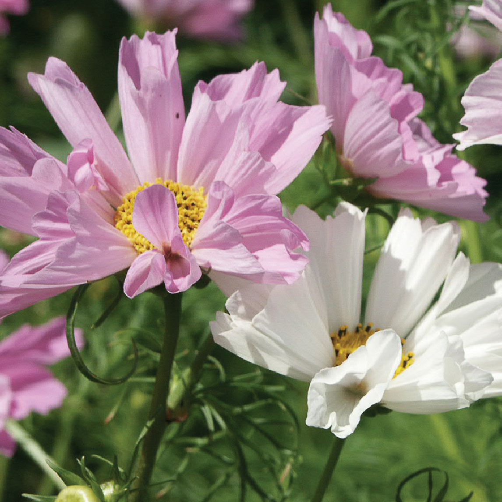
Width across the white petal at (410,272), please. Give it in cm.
1.4
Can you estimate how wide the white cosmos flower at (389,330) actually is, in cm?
5.9
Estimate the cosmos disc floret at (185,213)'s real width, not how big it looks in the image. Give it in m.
0.020
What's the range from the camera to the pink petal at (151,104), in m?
0.263
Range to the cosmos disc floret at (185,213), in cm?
26.4
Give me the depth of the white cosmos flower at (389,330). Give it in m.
0.238
